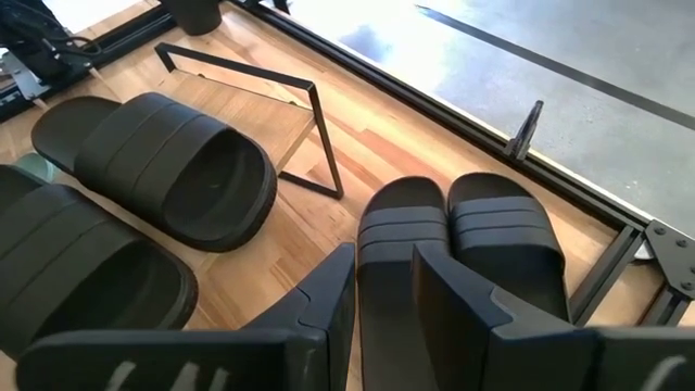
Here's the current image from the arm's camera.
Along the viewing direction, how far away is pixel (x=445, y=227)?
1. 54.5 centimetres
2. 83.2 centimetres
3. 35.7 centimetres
3
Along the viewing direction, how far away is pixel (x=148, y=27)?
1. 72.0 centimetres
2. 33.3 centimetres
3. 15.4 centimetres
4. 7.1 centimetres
1
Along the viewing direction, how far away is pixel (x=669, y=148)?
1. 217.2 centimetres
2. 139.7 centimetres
2
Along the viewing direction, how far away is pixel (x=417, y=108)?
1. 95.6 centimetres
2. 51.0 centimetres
2
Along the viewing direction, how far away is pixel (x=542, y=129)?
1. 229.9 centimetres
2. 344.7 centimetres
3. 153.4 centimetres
3
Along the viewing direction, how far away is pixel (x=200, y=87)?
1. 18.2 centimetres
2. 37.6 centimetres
2
